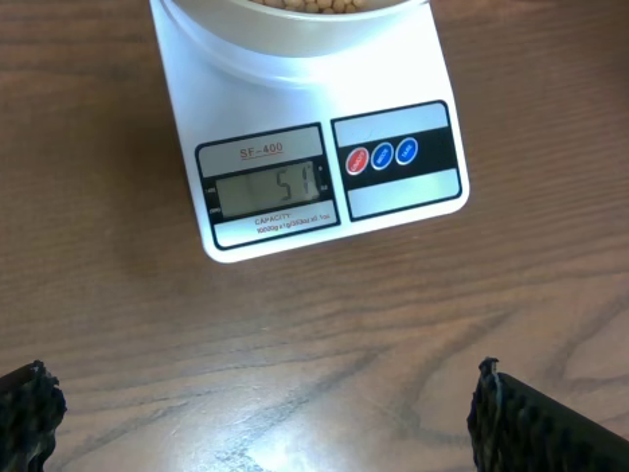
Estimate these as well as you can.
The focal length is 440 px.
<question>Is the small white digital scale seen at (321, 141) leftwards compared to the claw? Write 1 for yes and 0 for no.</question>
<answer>0</answer>
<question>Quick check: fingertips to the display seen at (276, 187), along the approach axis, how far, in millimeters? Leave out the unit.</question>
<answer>145</answer>
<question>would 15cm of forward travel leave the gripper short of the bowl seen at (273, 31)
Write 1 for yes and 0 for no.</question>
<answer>0</answer>
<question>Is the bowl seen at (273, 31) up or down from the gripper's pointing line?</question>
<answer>up</answer>
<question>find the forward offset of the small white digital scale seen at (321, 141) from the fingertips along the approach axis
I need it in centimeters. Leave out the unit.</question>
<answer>15.9</answer>
